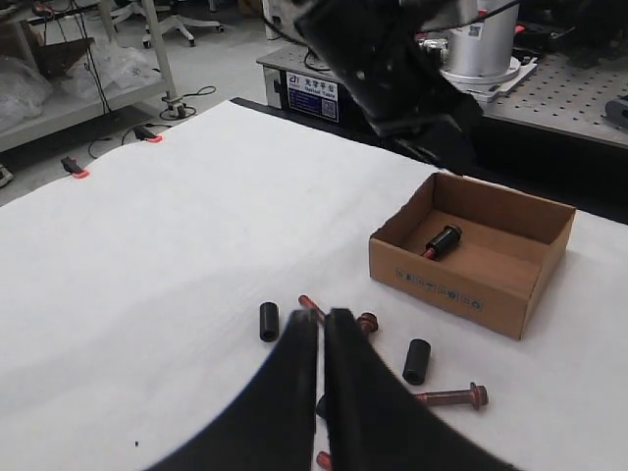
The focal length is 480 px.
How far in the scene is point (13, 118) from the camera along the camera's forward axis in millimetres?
2360

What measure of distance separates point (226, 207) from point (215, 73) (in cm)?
301.2

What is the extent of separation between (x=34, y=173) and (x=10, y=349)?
2.236 meters

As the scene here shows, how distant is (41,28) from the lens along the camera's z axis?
2.915m

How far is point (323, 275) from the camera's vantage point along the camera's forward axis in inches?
19.77

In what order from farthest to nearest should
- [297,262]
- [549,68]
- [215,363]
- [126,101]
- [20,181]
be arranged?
[126,101]
[20,181]
[549,68]
[297,262]
[215,363]

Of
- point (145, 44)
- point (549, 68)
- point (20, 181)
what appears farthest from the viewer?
point (145, 44)

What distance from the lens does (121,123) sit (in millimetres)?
2809

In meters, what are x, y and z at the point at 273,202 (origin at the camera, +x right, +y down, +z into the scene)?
(-0.058, -0.014, 0.622)

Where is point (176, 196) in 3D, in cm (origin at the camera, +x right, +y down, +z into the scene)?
(-19.4, -2.3, 65.4)

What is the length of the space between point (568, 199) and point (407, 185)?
0.636ft

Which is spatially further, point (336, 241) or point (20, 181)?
point (20, 181)

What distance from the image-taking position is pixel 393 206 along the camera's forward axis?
1.947 feet

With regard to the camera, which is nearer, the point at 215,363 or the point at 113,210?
the point at 215,363

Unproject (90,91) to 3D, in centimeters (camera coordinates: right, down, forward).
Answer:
(-123.1, -66.0, 261.3)

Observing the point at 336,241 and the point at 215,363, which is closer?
the point at 215,363

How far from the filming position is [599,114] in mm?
630

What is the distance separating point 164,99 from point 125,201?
8.049 feet

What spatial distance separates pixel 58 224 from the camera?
2.036 ft

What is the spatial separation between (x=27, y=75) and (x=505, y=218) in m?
2.810

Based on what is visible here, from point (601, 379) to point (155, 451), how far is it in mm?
349

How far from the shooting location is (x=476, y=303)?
420 millimetres

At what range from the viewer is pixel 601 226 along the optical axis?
0.532 meters
